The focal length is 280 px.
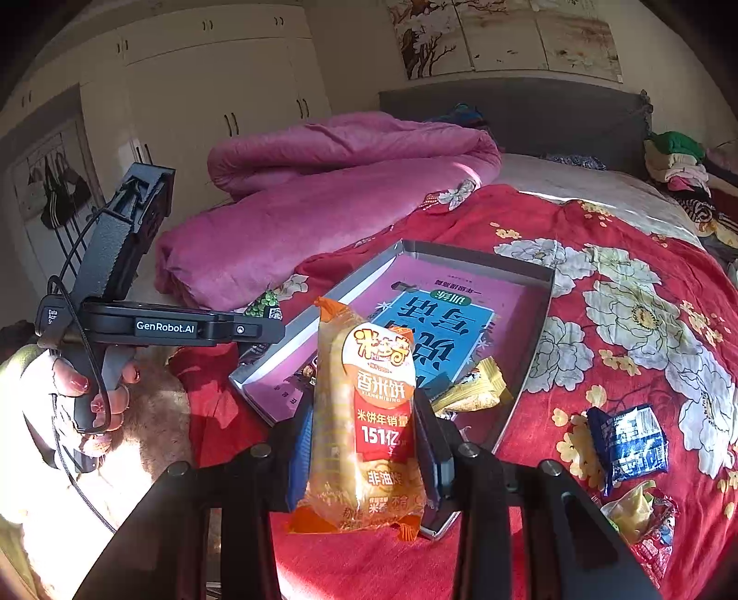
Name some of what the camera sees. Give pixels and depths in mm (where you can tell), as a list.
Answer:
- blue packet (632, 443)
- red flowered quilt (623, 323)
- orange rice cracker pack (369, 416): 101 mm

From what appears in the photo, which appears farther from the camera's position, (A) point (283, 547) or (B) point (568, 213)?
(B) point (568, 213)

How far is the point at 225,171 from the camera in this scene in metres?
0.72

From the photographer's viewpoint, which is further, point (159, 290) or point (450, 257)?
point (159, 290)

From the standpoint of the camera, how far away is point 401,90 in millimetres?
1751

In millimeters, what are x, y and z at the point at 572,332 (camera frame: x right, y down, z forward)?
(212, 9, 234)

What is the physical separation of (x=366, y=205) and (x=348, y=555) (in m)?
0.53

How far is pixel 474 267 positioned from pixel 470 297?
57 millimetres

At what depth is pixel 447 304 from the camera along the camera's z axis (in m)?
0.31

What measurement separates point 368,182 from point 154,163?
6.370ft

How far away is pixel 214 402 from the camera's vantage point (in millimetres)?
263

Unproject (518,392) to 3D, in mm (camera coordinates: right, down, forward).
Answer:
(109, 49, 178)

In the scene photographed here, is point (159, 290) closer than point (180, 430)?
No

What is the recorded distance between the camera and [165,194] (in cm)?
14.5

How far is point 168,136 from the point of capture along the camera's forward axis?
1373 mm

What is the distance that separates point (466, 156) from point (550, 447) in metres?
0.92

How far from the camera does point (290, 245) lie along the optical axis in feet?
1.40

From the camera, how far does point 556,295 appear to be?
288 mm
